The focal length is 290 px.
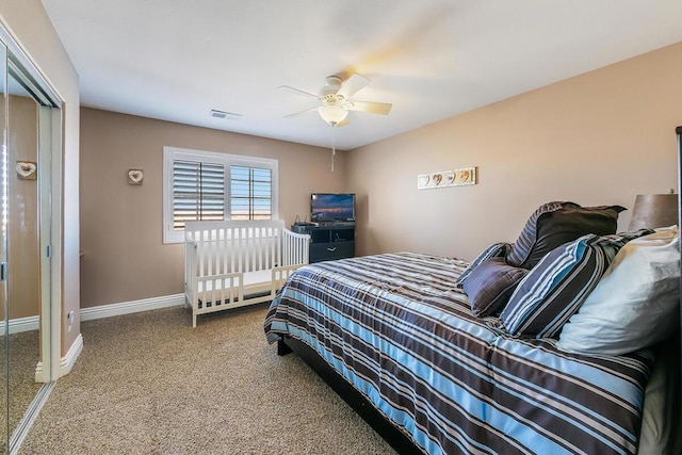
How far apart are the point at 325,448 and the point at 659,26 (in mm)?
3300

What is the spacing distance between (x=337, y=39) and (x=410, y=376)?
2159 mm

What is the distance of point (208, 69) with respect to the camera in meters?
2.44

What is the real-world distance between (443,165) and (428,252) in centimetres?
116

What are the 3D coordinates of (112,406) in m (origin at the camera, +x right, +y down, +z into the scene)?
(-1.45, 1.13, 1.82)

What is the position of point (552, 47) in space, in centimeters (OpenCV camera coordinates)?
(155, -132, 211)

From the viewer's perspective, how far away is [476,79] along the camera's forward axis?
2605mm

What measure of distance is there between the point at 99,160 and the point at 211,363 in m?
2.77

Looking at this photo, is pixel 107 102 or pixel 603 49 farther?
pixel 107 102

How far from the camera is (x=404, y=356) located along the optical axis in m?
1.35

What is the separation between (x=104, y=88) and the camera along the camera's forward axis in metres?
2.79

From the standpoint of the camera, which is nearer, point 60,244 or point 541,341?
point 541,341

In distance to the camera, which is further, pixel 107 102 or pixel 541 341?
pixel 107 102

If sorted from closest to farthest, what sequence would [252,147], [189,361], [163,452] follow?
[163,452], [189,361], [252,147]

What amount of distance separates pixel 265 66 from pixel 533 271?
2397 millimetres

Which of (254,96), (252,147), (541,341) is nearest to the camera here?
(541,341)

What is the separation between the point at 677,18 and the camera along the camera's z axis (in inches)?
71.0

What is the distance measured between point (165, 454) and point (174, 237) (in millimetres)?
2876

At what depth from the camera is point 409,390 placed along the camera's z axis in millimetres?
1314

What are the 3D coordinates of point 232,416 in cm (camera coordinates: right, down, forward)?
(-66, 114, 174)

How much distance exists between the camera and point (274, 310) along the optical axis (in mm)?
2422

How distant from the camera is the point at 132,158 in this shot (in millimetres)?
3514

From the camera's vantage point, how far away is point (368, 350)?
5.15ft
